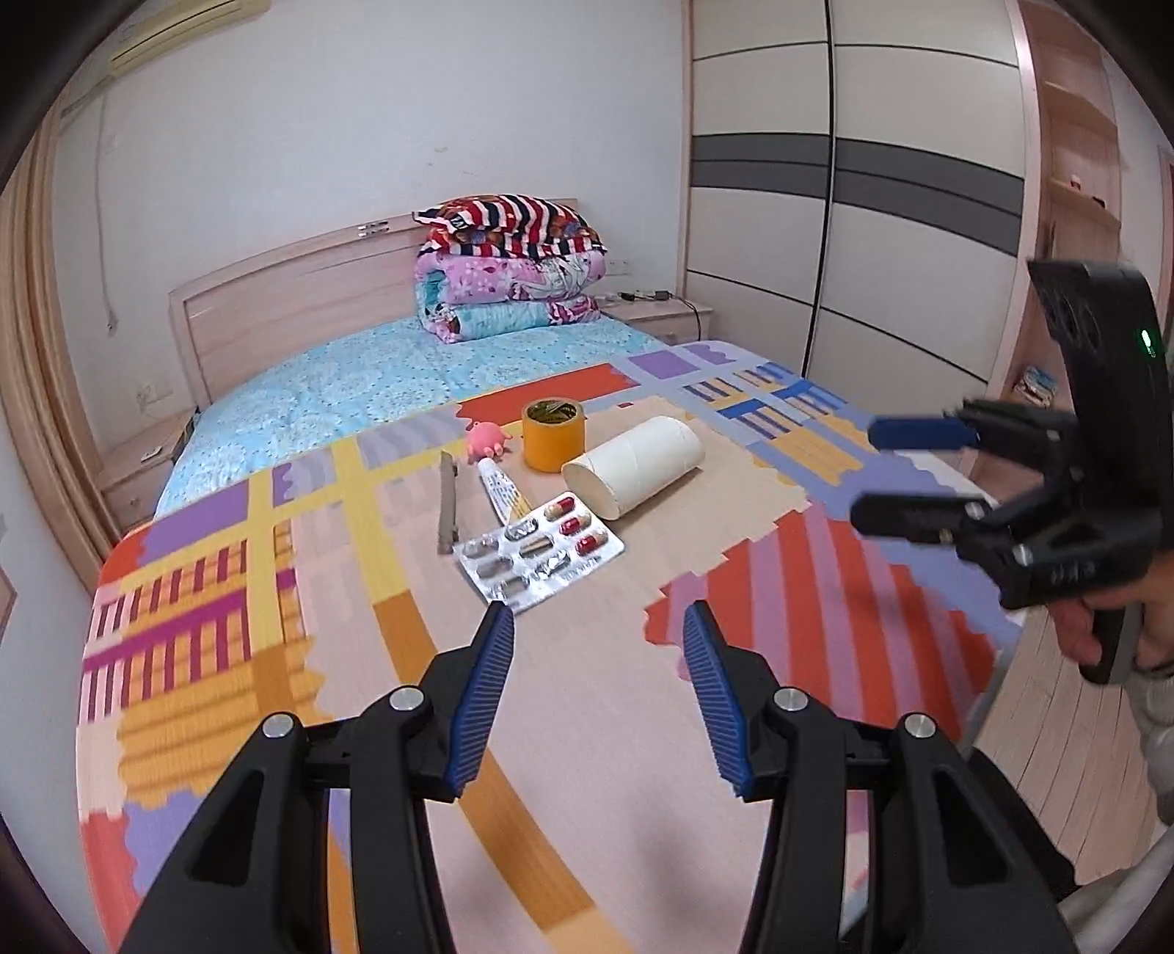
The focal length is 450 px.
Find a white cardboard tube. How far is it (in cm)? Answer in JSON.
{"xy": [634, 475], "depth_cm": 29.2}
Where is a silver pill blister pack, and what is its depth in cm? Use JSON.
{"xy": [539, 558], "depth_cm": 26.8}
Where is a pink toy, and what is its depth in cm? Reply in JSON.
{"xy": [487, 439], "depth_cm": 34.4}
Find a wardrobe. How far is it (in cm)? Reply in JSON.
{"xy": [843, 205], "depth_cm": 133.2}
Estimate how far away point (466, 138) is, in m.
1.33
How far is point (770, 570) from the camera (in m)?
0.27
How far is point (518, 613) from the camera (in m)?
0.24
